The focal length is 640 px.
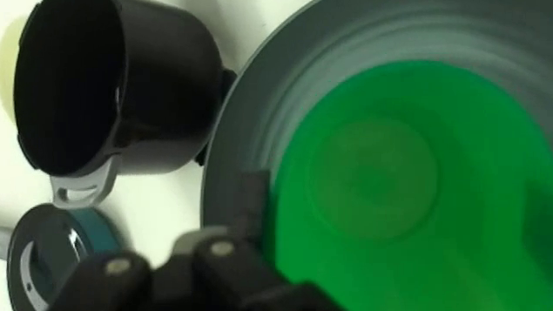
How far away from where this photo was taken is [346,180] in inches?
6.16

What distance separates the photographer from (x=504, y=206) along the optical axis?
0.496 feet

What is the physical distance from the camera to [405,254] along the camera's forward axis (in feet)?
0.51

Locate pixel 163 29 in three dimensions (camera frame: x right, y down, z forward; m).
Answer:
(-0.063, -0.070, 0.352)

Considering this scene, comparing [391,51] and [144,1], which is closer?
[391,51]

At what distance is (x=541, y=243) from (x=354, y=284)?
0.144 ft

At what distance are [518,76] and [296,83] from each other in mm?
116

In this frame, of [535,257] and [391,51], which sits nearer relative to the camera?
[535,257]

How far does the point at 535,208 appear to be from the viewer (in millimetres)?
150

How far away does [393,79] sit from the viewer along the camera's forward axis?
0.16 m

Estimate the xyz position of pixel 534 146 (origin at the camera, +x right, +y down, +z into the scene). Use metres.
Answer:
(0.061, -0.002, 0.152)

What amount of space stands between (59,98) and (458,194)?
320 millimetres

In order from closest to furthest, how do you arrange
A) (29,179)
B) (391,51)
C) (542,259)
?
(542,259) < (391,51) < (29,179)

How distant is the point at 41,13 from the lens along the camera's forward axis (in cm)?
37.4

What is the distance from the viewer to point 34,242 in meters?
0.46

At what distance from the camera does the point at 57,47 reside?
40.1cm

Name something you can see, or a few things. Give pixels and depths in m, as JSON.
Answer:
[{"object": "black saucepan", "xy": [171, 83], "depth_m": 0.352}]

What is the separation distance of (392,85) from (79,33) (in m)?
0.30
